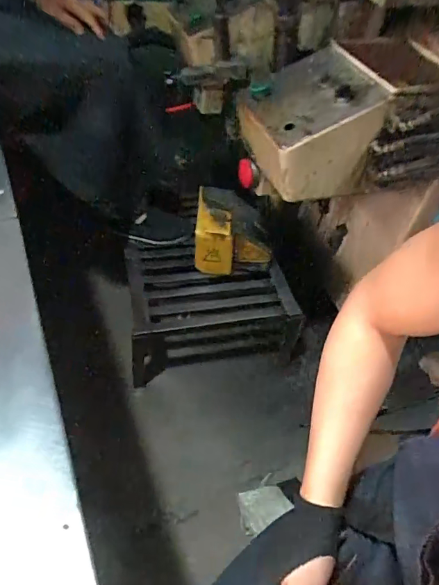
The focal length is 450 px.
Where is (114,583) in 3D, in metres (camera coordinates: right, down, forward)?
(-0.225, 0.622, 0.959)

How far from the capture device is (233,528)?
1.105 m

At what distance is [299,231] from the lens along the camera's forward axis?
4.551 ft

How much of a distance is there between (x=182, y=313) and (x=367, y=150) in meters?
0.610

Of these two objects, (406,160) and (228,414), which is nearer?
(406,160)

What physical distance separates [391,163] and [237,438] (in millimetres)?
833

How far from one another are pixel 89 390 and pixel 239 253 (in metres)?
0.558

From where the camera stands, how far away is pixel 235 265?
1.296 m

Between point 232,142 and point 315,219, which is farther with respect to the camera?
point 315,219

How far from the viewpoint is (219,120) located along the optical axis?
1.046 m

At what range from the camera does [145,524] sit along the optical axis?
1.067 metres

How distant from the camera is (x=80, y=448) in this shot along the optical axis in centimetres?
113.8

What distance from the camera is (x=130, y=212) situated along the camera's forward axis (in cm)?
135.9

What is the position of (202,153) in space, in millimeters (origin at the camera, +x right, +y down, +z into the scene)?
(-46, -373, 1205)

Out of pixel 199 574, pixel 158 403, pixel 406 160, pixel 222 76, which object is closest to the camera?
pixel 406 160

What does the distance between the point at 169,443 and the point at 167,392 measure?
140 millimetres

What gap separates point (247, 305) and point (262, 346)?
0.277m

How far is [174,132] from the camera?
1.169 m

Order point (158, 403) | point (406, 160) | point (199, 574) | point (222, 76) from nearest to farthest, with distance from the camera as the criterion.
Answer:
point (406, 160) < point (199, 574) < point (222, 76) < point (158, 403)

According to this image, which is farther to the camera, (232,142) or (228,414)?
(228,414)

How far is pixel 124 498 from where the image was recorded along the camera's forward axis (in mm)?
1092

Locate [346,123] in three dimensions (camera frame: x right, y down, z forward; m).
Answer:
(0.229, -0.305, 0.810)

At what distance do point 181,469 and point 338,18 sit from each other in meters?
1.270
